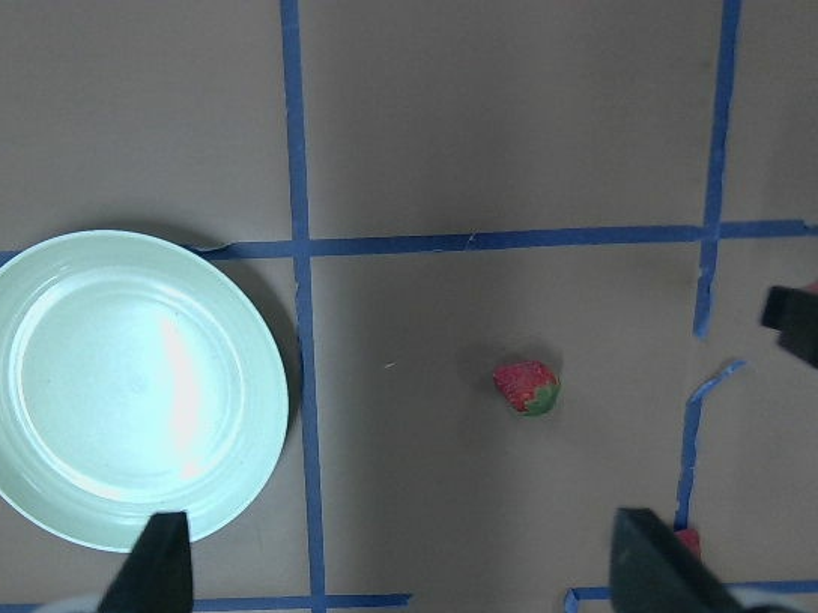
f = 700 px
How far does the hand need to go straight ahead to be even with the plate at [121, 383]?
26.5 centimeters

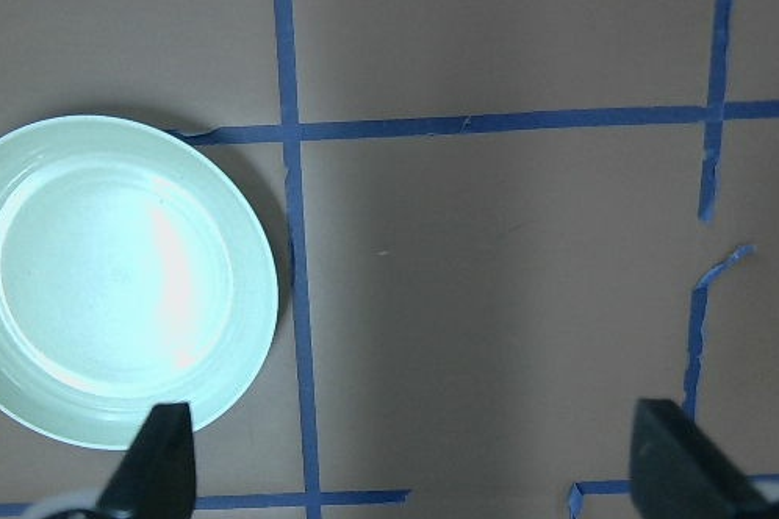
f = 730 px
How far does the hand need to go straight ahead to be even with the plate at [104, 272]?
26.4 centimeters

